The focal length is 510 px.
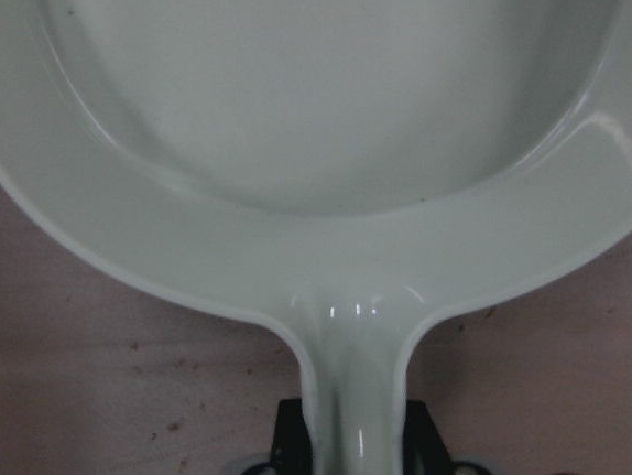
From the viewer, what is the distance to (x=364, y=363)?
14.2 cm

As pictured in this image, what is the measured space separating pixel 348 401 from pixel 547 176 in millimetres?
98

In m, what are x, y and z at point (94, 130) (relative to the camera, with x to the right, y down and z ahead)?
(-0.076, -0.037, 0.176)

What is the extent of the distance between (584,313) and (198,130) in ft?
0.552

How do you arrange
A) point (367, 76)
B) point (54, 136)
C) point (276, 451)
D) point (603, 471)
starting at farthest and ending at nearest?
point (603, 471), point (367, 76), point (54, 136), point (276, 451)

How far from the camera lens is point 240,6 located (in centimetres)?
17.4

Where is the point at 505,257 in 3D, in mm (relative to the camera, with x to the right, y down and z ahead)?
(56, 6, 152)

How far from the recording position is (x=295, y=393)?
215mm

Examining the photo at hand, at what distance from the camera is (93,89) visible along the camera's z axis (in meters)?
0.176

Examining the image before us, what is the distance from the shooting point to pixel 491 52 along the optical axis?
179 millimetres

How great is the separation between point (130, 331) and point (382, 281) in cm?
11.0

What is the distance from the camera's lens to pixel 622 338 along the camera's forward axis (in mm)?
212

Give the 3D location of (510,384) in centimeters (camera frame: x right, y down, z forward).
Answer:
(8.2, 6.2, 21.6)

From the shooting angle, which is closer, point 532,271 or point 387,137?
point 532,271

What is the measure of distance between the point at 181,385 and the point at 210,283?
0.279 ft

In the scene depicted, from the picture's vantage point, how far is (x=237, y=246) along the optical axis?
0.168 metres

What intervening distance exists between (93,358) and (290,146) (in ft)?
0.390

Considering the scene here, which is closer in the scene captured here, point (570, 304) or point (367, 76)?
point (367, 76)

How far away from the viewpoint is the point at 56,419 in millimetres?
215

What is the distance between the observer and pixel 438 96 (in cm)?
18.2

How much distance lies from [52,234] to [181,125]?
66 millimetres

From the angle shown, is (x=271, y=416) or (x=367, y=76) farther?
(x=271, y=416)

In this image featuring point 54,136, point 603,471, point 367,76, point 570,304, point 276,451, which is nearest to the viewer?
point 276,451
